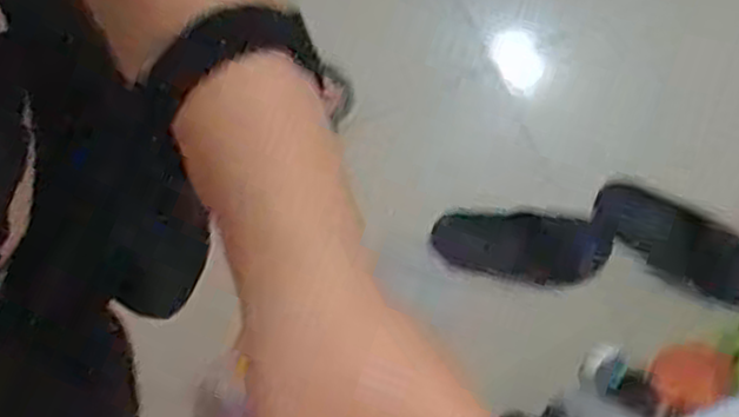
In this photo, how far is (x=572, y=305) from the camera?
1.492 metres

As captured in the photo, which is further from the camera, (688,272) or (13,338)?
(688,272)

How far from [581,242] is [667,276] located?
14.3cm

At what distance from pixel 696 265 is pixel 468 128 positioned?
1.504ft

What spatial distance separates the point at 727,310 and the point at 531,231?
1.066 ft

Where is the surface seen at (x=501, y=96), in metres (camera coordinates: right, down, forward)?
(0.246, -0.210, 1.701)

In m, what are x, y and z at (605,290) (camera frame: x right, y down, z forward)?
(0.378, 0.131, 1.490)

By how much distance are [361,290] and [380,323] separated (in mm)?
13

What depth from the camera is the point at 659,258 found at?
1.521 metres

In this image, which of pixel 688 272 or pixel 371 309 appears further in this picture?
pixel 688 272

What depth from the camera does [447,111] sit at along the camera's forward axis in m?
1.682

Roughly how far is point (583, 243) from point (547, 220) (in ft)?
0.223

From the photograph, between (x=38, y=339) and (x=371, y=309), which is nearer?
(x=371, y=309)

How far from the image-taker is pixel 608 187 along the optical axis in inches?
60.71

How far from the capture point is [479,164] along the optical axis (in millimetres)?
1719

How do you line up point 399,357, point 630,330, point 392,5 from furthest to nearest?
point 392,5 → point 630,330 → point 399,357

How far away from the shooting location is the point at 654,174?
1.614m

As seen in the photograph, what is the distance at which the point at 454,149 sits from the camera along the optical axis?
169.9 cm

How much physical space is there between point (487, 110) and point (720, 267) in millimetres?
482

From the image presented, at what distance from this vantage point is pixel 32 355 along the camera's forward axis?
72.7 centimetres

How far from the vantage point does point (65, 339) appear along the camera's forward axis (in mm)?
737

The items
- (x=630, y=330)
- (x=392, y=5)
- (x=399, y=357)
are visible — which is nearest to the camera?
(x=399, y=357)

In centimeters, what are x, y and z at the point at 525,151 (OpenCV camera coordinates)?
(28.8, -10.6, 169.4)
